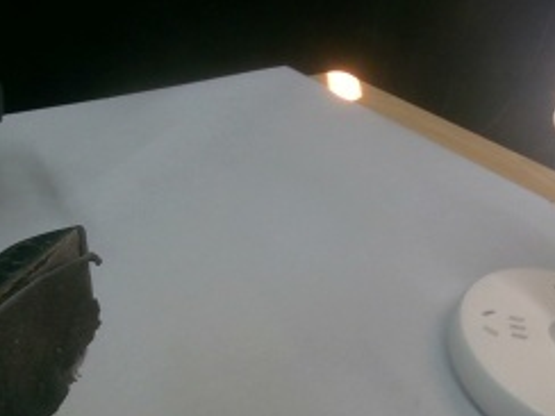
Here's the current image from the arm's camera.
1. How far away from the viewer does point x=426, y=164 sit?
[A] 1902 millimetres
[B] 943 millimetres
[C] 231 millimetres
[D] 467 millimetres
D
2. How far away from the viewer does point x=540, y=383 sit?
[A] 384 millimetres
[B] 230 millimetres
B
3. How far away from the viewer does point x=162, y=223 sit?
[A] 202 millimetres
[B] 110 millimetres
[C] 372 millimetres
C
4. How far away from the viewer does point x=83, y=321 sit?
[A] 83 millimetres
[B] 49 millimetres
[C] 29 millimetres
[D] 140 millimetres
A
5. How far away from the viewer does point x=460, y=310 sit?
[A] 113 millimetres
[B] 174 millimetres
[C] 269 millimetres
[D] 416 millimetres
C
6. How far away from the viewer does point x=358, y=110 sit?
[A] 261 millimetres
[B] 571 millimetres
B
